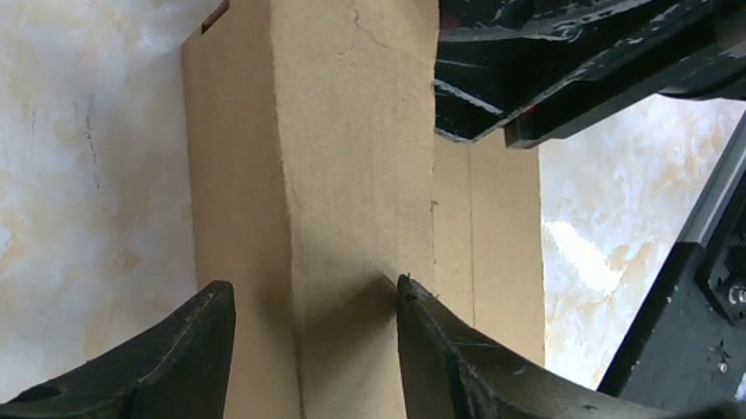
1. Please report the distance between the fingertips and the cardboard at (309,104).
5.1 cm.
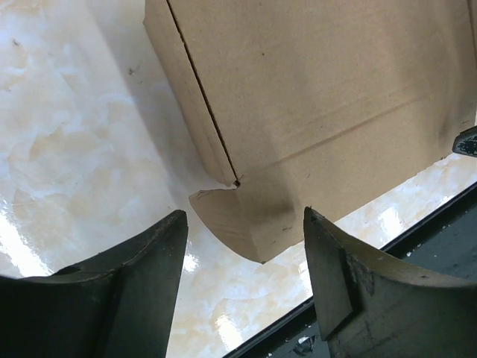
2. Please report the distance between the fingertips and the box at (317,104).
6.8 cm.
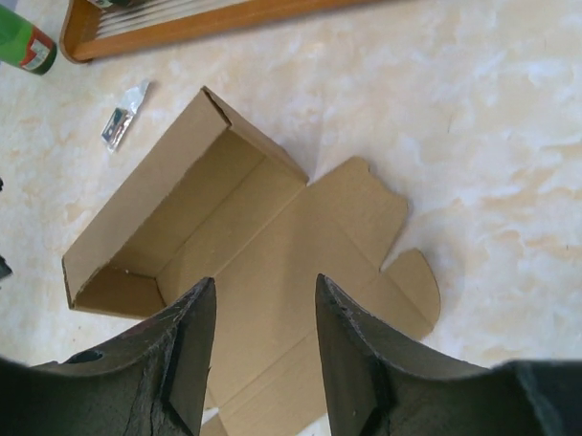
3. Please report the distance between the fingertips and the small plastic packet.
37.5 cm.
